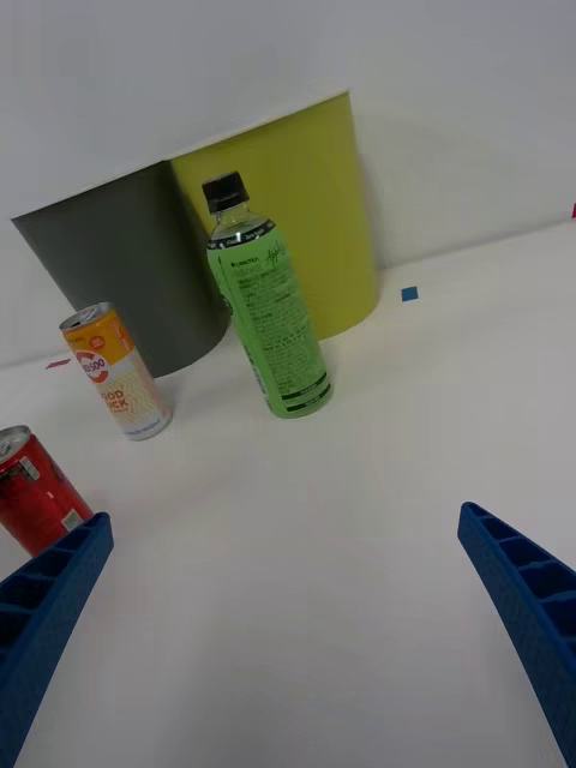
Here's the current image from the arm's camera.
- Is the dark red can at (36, 502)'s pixel column index in the image lower than the bottle at (252, 268)'s?
[1] no
[2] yes
- [2] yes
- If a robot correctly reported which side of the bottle at (252, 268) the dark red can at (36, 502) is on, what did it report, right or left?
[1] left
[2] right
- [1] left
